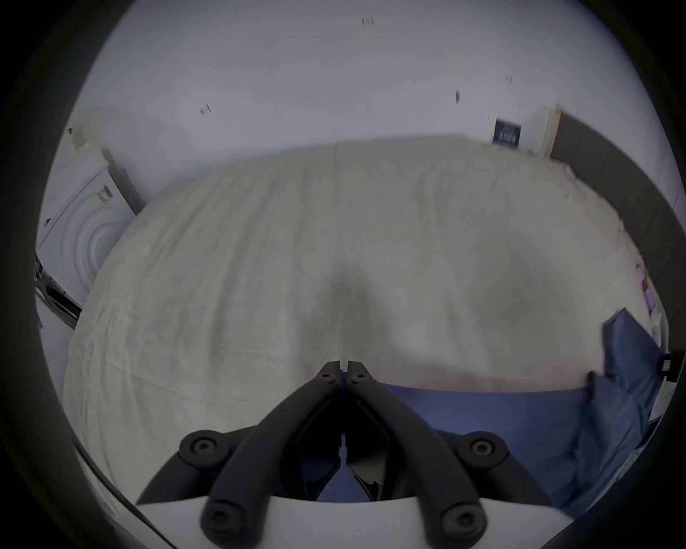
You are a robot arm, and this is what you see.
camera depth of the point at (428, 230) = 281 mm.
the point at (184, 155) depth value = 607 mm.
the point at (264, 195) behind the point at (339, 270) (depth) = 154 mm.
